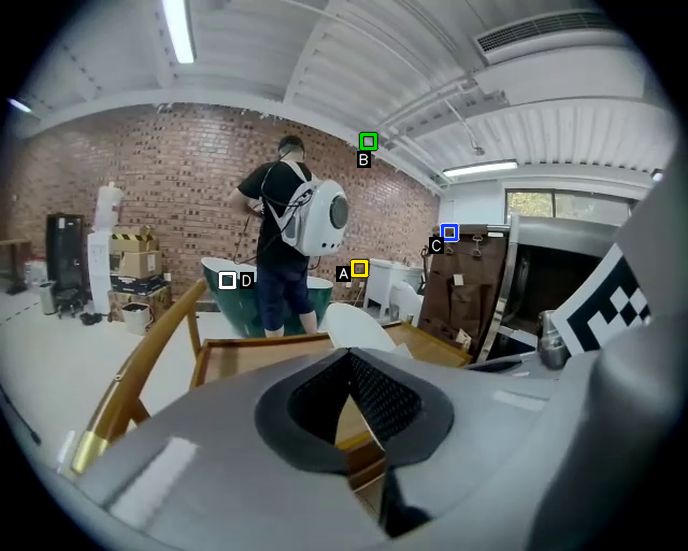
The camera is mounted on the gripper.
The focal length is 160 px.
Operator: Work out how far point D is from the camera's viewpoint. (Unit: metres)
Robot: ~1.02 meters
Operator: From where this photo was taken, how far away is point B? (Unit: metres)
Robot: ~2.02 meters
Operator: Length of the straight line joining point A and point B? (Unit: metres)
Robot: ~1.96 meters
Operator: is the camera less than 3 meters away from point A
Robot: yes
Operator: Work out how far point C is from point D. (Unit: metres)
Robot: ~1.34 meters
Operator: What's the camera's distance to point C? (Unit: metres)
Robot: ~0.50 meters
